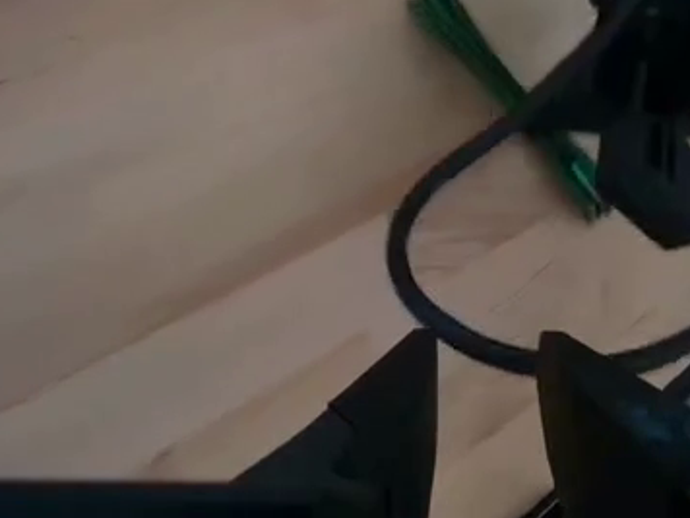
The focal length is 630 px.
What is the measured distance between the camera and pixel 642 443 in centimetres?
6.2

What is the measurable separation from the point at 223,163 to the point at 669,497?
24.5 centimetres

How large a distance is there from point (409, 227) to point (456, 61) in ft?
0.30

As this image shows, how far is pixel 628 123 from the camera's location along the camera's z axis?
0.22 metres

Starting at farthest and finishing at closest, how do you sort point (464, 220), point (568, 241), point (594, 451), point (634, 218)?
point (568, 241) > point (464, 220) > point (634, 218) > point (594, 451)

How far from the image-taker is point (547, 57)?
0.35m

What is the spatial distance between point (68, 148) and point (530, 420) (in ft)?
0.88

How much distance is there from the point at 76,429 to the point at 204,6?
6.99 inches

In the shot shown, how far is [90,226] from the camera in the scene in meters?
0.26

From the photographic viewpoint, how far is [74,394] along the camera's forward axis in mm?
258

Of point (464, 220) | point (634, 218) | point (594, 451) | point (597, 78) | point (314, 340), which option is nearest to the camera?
point (594, 451)

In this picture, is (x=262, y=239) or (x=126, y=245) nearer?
(x=126, y=245)

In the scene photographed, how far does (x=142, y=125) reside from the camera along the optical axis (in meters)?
0.26

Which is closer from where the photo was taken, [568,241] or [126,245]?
[126,245]

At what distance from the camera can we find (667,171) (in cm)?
22.1

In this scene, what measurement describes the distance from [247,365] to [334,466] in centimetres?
22.8

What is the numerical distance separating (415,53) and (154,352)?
0.18m

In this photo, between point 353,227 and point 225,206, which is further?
point 353,227

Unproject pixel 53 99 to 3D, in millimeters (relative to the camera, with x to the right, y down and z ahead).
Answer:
(-108, -60, 251)

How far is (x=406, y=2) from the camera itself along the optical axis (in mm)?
309

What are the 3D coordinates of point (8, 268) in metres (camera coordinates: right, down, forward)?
(-0.122, 0.003, 0.248)

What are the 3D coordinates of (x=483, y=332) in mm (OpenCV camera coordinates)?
(76, 40, 336)

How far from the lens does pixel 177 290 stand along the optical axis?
0.27 m
